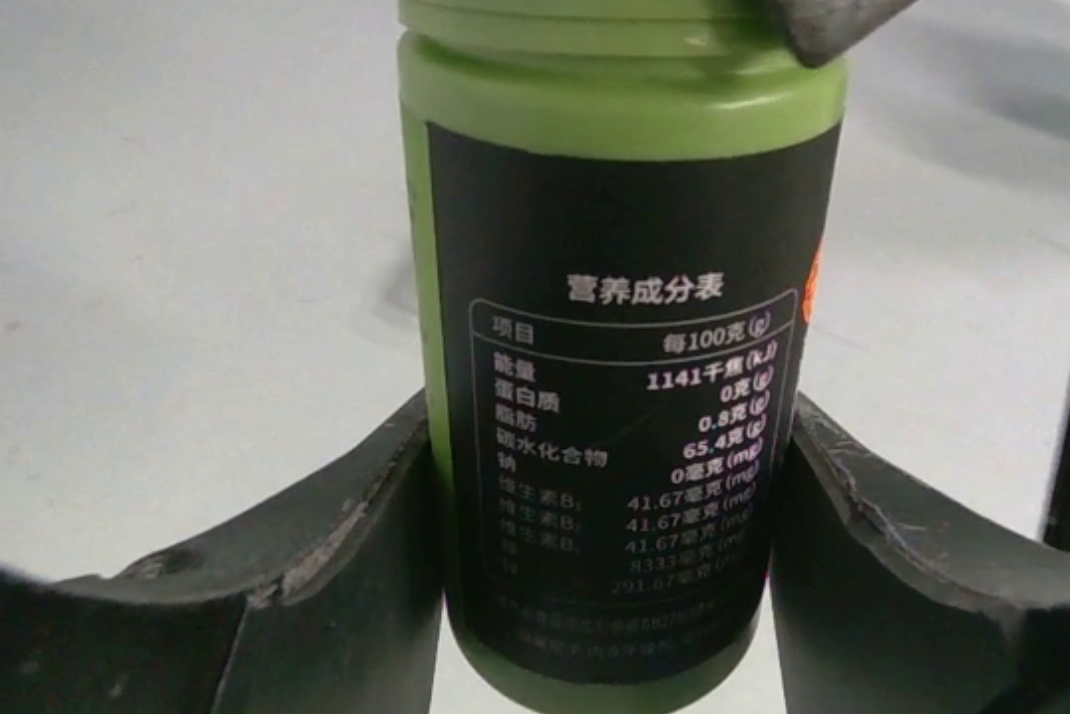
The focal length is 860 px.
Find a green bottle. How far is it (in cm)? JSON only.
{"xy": [623, 122], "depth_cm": 8.0}
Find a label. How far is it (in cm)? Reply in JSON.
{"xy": [629, 271], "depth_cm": 8.7}
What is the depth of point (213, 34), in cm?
44.9
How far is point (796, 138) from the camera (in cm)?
8.7
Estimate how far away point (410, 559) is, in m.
0.097
